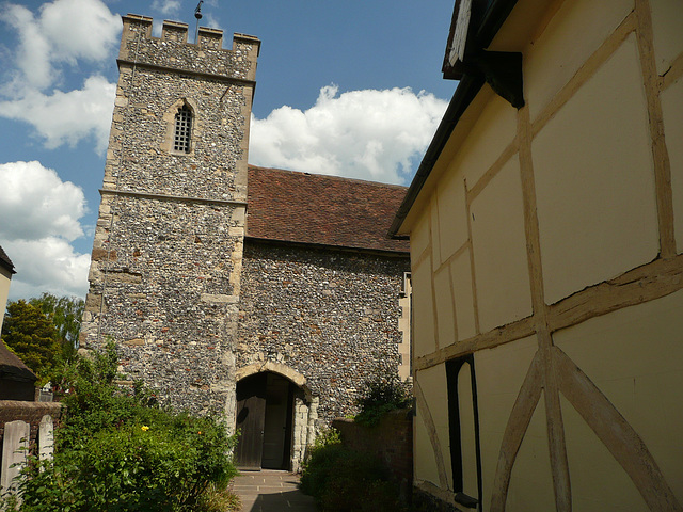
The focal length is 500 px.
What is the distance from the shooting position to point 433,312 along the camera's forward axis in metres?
6.11

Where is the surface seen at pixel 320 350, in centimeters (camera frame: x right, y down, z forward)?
(-50, 227, 1191)

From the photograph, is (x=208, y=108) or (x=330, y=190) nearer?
(x=208, y=108)

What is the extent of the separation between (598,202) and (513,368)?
1.59m

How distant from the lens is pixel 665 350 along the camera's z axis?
221 centimetres

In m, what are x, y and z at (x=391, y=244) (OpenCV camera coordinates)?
(1.30, -0.29, 13.01)

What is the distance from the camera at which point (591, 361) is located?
2.77 metres

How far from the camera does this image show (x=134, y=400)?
372 inches

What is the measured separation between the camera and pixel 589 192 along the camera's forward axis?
281 centimetres

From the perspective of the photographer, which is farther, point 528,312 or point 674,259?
point 528,312

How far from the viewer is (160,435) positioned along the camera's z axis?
6.37 m

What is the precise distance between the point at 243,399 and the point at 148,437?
6.70 m

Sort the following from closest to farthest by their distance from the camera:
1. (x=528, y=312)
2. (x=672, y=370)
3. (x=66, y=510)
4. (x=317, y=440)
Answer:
1. (x=672, y=370)
2. (x=528, y=312)
3. (x=66, y=510)
4. (x=317, y=440)

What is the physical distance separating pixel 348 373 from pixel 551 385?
9034mm

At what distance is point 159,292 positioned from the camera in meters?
10.7

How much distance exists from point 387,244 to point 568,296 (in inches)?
393

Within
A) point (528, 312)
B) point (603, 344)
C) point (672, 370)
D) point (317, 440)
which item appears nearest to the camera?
point (672, 370)

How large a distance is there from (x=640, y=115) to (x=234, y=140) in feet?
35.3

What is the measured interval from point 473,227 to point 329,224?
882cm

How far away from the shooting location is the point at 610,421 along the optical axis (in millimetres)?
2576

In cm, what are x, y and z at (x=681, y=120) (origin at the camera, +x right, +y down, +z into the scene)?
(149, -60, 217)

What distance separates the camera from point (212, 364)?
10555 mm

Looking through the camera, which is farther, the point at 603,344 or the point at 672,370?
the point at 603,344
